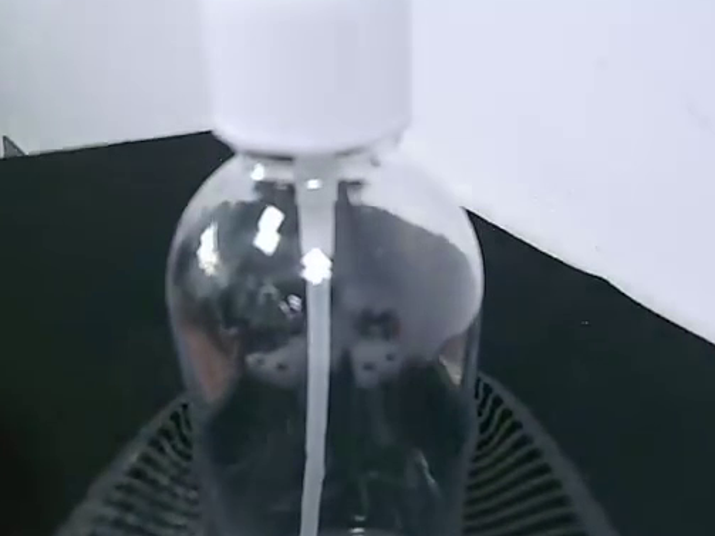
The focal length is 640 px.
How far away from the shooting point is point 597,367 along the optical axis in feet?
0.963

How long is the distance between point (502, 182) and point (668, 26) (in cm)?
13.4

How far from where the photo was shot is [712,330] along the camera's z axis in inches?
14.51

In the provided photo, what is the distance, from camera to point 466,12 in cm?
40.1

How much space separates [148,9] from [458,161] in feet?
1.203

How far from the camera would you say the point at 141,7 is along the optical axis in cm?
63.1

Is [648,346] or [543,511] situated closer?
[543,511]

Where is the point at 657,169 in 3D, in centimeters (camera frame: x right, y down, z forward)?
(16.9, -5.5, 36.1)

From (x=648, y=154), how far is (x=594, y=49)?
6.6 centimetres

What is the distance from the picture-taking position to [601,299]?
341 millimetres

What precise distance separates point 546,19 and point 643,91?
6.9 cm

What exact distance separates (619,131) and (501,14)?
0.100 m

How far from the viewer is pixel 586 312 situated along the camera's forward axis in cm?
32.9

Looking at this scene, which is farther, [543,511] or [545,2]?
[545,2]

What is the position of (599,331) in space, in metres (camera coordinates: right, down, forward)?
(0.119, 0.032, 0.317)

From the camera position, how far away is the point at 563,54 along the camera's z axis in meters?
0.372

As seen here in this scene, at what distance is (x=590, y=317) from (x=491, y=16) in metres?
0.194

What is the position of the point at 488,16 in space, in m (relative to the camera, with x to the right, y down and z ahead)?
(0.080, -0.153, 0.393)

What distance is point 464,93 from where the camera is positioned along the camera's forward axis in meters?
0.424

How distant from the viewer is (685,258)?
36.6 centimetres
